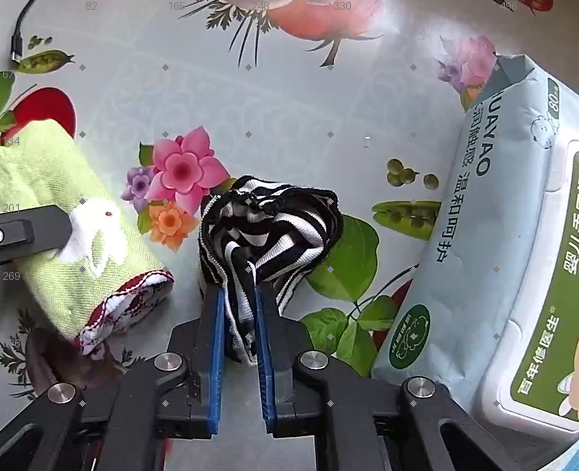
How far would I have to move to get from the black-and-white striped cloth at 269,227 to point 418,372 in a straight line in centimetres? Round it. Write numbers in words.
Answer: Seven centimetres.
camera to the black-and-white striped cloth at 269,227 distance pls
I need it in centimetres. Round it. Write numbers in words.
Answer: Twelve centimetres.
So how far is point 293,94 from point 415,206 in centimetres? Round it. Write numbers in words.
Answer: Eight centimetres.
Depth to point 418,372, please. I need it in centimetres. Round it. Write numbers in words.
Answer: Ten centimetres.
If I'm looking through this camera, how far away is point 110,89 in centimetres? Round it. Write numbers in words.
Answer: Sixteen centimetres.
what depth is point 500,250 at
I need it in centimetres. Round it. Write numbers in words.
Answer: Nine centimetres.
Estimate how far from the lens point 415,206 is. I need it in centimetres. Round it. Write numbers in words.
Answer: Fifteen centimetres.
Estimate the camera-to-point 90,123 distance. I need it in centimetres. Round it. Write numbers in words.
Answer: Sixteen centimetres.
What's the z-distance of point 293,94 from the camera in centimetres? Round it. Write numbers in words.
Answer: Fifteen centimetres.
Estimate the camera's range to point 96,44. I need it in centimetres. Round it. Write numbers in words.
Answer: Sixteen centimetres.
